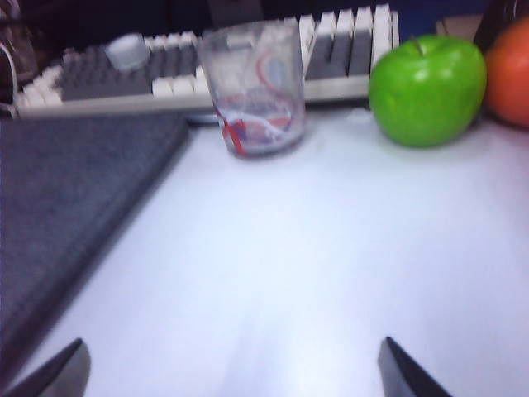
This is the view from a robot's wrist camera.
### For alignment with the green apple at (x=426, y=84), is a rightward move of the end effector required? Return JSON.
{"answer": true}

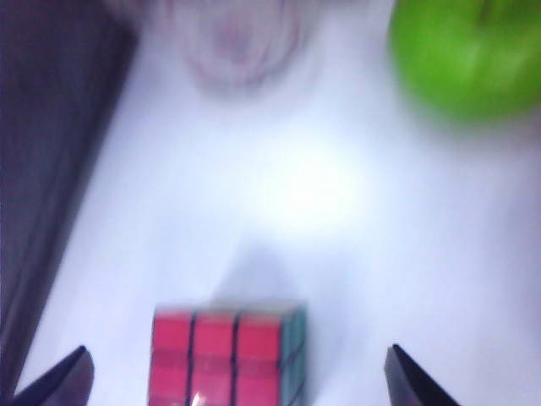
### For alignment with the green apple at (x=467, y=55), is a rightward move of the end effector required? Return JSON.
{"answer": true}

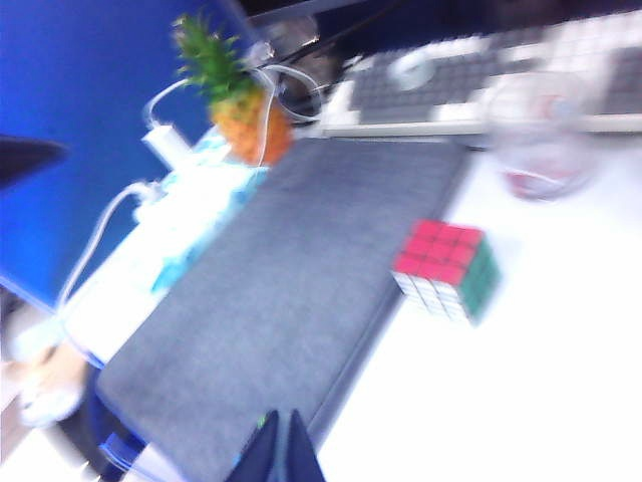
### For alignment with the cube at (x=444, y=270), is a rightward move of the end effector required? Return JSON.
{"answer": true}

